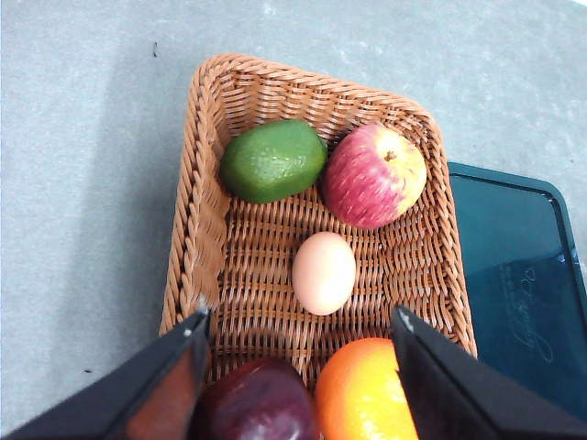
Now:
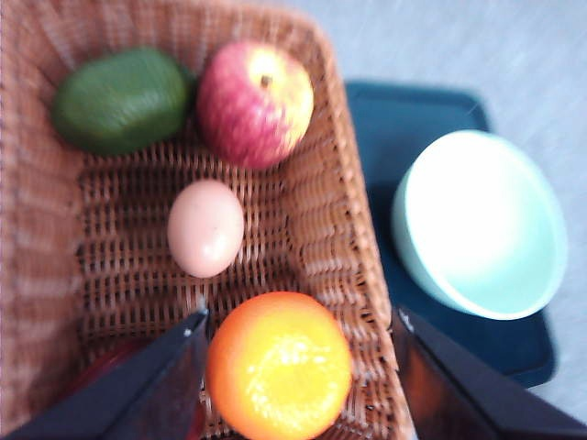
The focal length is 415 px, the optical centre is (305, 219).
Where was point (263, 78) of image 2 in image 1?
[389, 154]
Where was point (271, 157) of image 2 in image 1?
[383, 219]
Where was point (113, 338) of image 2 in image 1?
[237, 356]
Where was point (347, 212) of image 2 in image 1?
[445, 276]
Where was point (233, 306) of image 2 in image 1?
[333, 346]
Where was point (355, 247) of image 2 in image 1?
[451, 309]
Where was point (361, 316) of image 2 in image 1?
hidden
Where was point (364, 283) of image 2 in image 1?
[459, 342]
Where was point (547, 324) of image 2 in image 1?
out of view
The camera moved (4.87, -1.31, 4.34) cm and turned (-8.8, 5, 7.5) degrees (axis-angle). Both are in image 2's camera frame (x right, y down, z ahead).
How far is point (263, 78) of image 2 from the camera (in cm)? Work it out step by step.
In image 1: (389, 154)
Lens distortion: small
Without the rotation = (389, 154) rotated by (8.8, -5, -7.5) degrees = (341, 80)
Disparity in x = 341 - 263 = 78 px
Pixels from centre = 341 - 305 = 36 px
Depth = (focal length · move right - pixels from centre · move ahead) / disparity = (415 · 4.87 - 36 · 4.34) / 78 = (2021.05 - 156.24) / 78 = 1864.81 / 78 = 23.9 cm
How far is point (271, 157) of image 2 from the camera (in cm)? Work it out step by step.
In image 1: (383, 219)
Lens distortion: small
Without the rotation = (383, 219) rotated by (8.8, -5, -7.5) degrees = (342, 147)
Disparity in x = 342 - 271 = 71 px
Pixels from centre = 342 - 305 = 37 px
Depth = (focal length · move right - pixels from centre · move ahead) / disparity = (415 · 4.87 - 37 · 4.34) / 71 = (2021.05 - 160.58) / 71 = 1860.47 / 71 = 26.2 cm
